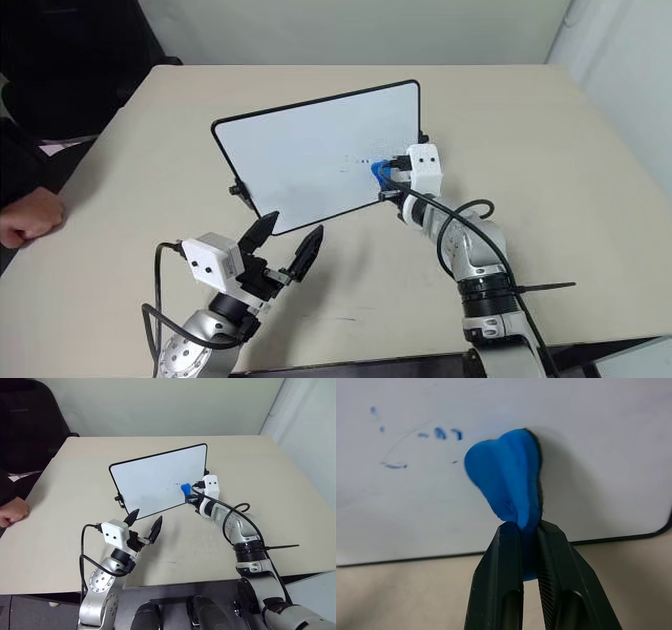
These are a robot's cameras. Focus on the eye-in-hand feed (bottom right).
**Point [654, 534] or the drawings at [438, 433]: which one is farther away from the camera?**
Point [654, 534].

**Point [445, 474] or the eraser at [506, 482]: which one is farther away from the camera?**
Point [445, 474].

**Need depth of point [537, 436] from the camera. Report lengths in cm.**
9.5 centimeters.

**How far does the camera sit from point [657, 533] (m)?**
0.131 meters.

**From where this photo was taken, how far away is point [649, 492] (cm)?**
11.0 centimeters.

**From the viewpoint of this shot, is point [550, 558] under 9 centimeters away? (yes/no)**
Yes.

